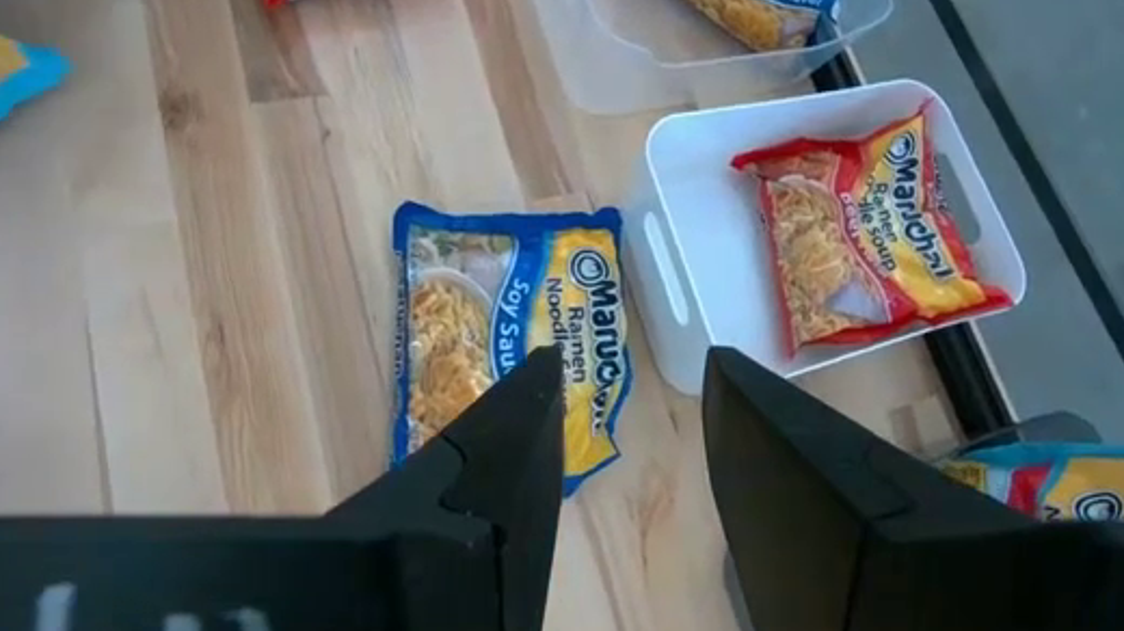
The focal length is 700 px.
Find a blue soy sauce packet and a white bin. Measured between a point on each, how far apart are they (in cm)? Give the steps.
Blue soy sauce packet: at (504, 333), depth ≈ 33.7 cm
White bin: at (681, 277), depth ≈ 32.9 cm
Gap across the image ≈ 8.9 cm
Depth gap = 33.7 - 32.9 = 0.8 cm
Distance = sqrt(gap across the image^2 + depth gap^2) = sqrt(8.9^2 + 0.8^2) = 8.9 cm
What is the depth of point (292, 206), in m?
0.361
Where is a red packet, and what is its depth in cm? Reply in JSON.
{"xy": [865, 236], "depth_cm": 38.8}
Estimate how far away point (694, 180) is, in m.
0.420
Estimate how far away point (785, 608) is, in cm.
7.3
